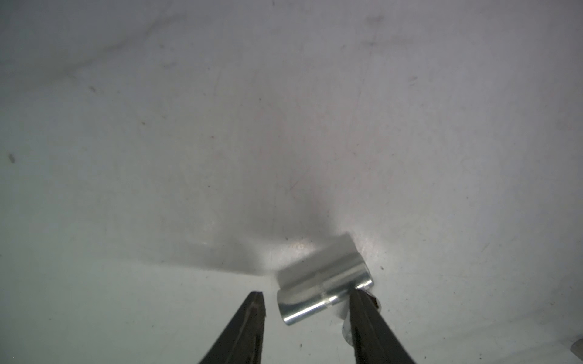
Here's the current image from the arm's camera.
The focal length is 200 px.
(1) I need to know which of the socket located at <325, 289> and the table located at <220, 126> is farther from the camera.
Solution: the socket
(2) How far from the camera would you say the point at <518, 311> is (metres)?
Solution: 0.148 m
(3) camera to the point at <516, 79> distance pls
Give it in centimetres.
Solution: 9.0 cm
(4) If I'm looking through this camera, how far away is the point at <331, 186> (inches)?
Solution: 3.8 in
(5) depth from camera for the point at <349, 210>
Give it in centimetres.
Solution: 10.2 cm
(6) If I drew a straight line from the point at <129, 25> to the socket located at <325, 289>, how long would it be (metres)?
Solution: 0.128 m
